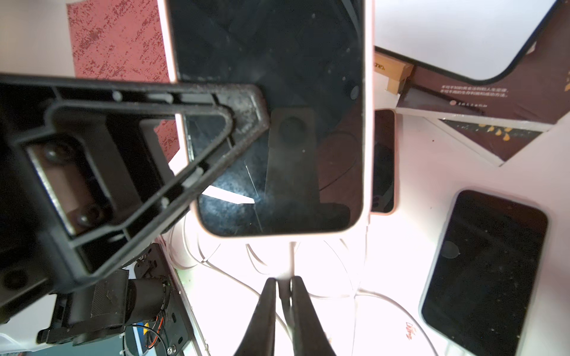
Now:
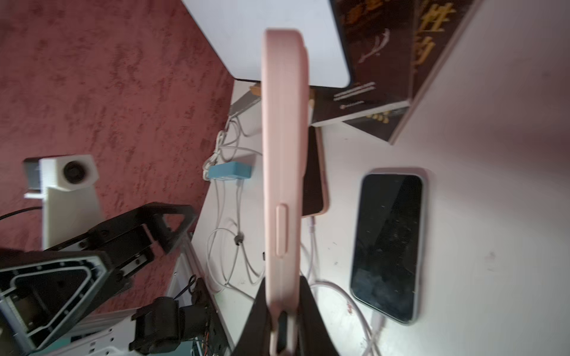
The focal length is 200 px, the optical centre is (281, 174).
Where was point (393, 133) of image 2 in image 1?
[514, 155]
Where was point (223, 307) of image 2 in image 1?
[189, 288]
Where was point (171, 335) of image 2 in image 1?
[115, 323]
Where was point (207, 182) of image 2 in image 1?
hidden
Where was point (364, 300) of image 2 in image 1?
[438, 328]
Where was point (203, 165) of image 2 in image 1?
hidden
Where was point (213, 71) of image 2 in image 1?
out of view
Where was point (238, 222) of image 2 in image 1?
hidden
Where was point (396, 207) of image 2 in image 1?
[505, 236]
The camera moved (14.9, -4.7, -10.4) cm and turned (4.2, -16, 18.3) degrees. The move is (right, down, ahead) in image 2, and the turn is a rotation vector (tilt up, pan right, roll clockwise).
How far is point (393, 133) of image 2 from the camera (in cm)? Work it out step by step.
Match in image 1: (514, 155)
Lens distortion: small
Corrected for the turn = (514, 155) rotated by (-4.2, 16, -18.3) degrees = (675, 44)
Shift in x = 675 - 393 = 282 px
Pixels from centre = 675 - 281 = 394 px
Depth = (focal length * move right - pixels from centre * move ahead) / shift = (200 * 14.9 - 394 * (-10.4)) / 282 = (2980 - (-4097.6)) / 282 = 7077.6 / 282 = 25.1 cm
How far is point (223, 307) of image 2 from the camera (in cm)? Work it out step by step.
Match in image 1: (189, 288)
Lens distortion: small, but non-square pixels can throw off triangulation
Estimated depth ~ 46.3 cm
